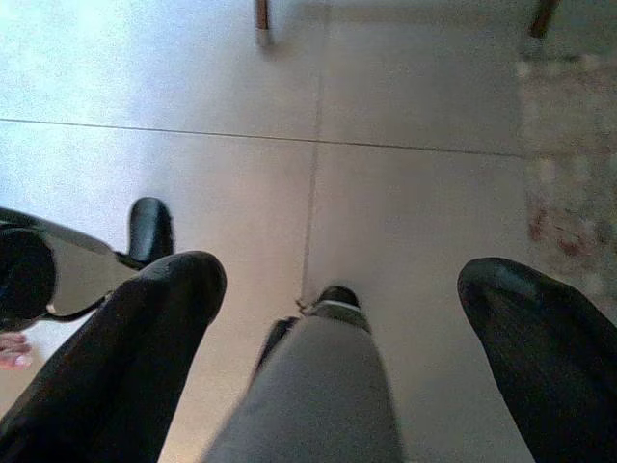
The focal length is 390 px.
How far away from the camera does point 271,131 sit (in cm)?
62.0

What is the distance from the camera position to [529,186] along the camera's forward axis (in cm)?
59.1

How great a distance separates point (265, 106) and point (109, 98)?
0.869 feet

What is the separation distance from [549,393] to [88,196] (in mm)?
714

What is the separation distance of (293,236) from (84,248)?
1.037 ft

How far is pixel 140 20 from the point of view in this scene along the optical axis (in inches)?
25.16

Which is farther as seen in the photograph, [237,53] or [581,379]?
[237,53]

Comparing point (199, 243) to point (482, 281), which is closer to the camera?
point (482, 281)

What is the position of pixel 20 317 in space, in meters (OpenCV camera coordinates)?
(-0.215, 0.067, 0.293)

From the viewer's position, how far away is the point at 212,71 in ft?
2.061

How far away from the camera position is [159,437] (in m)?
0.072

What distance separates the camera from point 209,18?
0.627 meters

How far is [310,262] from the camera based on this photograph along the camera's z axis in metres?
0.614

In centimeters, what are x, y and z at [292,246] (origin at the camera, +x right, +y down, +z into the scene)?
(-2.2, 2.8, 61.7)

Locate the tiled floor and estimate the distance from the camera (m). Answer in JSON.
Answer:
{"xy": [194, 86], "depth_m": 0.631}

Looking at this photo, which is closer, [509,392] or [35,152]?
[509,392]

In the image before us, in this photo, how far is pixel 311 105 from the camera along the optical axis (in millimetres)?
614

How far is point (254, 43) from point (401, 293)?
1.510ft
